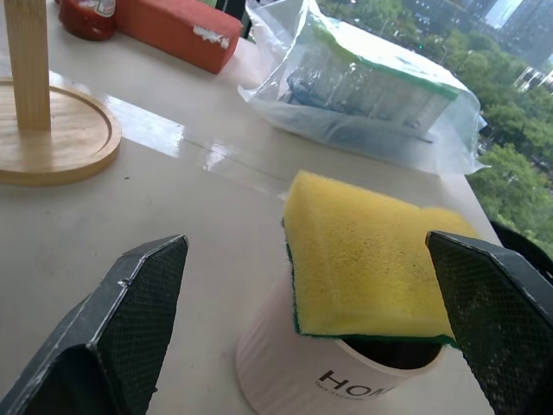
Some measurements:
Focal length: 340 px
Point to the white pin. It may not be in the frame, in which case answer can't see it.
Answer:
can't see it
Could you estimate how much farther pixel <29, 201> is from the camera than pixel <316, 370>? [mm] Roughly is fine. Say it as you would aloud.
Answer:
Eighty-seven millimetres
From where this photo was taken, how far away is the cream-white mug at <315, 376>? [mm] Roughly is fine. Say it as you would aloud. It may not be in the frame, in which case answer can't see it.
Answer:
One hundred thirty-five millimetres
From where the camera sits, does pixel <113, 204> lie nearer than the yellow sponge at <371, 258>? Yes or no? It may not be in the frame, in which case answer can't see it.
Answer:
No
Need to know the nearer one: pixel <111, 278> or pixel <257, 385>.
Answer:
Pixel <111, 278>
